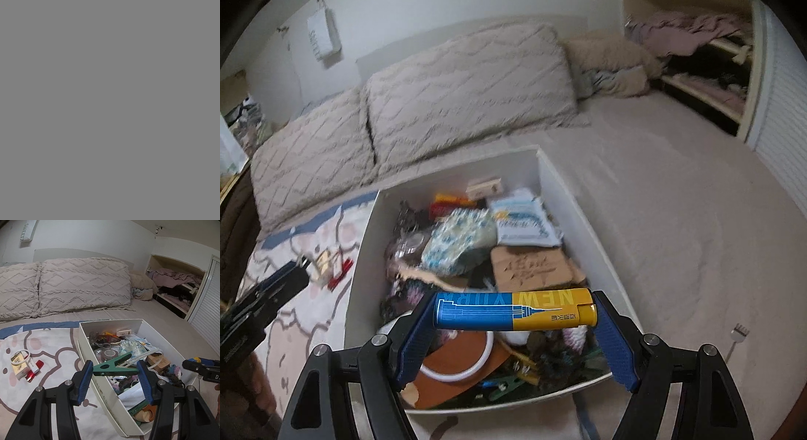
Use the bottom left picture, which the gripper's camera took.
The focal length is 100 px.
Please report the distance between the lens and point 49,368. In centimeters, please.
25.6

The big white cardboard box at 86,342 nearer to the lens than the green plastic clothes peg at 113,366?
nope

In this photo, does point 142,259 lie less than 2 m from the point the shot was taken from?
yep

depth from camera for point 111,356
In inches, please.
10.3

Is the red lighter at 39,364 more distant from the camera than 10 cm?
yep

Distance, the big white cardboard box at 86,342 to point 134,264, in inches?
51.8

